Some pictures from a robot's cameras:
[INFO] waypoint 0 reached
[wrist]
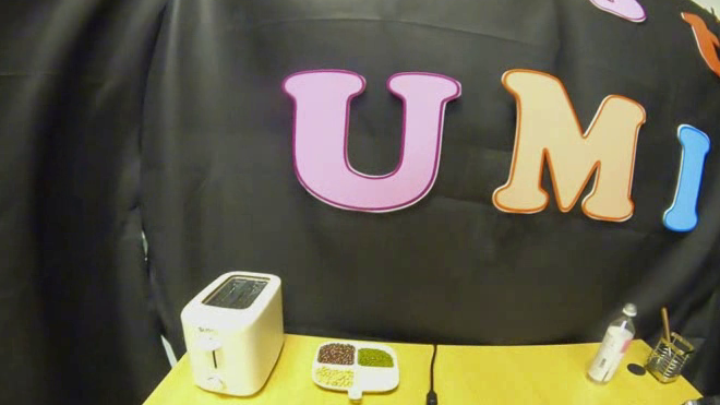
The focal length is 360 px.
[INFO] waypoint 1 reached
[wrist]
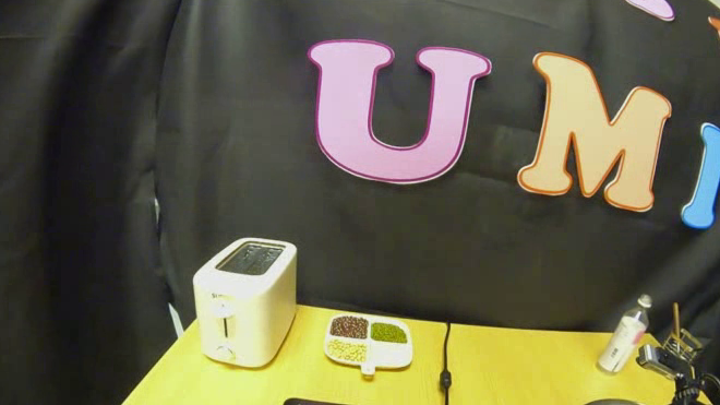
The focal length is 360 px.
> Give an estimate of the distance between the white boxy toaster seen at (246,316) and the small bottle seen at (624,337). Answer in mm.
That's roughly 680 millimetres.
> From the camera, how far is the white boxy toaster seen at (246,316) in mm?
450 millimetres.
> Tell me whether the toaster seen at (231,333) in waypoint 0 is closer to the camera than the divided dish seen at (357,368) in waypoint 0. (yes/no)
yes
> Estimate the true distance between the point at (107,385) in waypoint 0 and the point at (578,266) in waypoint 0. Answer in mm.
About 1128 millimetres.
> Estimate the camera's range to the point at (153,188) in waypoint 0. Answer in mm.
693 millimetres, roughly.
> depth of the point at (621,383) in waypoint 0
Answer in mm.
It's about 475 millimetres away.
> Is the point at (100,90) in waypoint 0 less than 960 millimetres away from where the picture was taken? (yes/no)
yes
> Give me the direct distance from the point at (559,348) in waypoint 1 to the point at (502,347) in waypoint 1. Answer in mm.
Somewhere around 139 millimetres.
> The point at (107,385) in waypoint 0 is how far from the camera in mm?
559 millimetres.
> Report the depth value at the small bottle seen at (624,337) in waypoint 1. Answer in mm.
Around 473 millimetres.
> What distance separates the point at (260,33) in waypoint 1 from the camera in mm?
Approximately 614 millimetres.
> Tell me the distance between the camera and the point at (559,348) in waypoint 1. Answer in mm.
585 millimetres.
